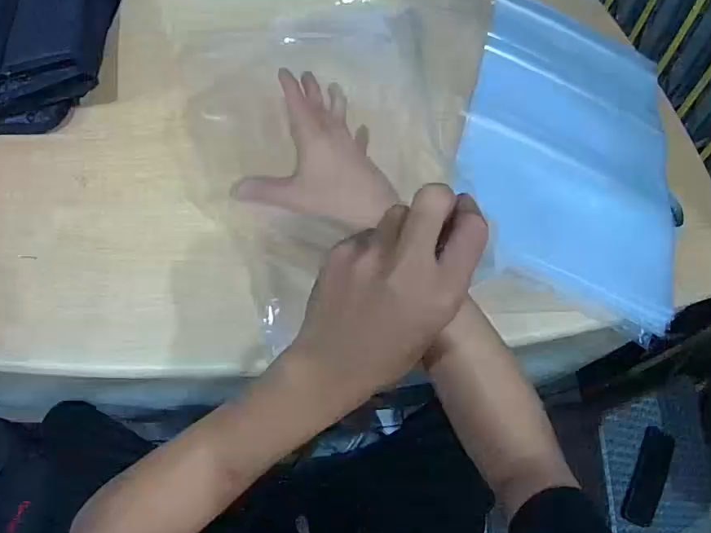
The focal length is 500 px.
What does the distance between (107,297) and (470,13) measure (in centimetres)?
59.9

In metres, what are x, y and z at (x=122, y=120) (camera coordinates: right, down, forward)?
(-0.238, -0.149, 0.461)

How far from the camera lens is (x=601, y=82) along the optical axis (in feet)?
2.092

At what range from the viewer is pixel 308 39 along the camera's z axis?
542mm

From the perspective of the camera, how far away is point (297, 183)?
39.2 centimetres

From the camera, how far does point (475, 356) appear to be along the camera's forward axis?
0.346m

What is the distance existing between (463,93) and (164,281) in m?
0.402

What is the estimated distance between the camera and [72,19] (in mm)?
420

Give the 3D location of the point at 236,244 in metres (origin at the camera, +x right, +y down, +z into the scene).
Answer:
(-0.104, -0.019, 0.429)

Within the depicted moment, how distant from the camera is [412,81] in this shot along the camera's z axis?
555mm

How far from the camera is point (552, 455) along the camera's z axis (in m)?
0.333

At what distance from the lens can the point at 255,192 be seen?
38.4cm

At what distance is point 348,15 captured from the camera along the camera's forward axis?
0.577 meters

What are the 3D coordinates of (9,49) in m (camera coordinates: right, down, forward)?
(-0.334, -0.212, 0.373)
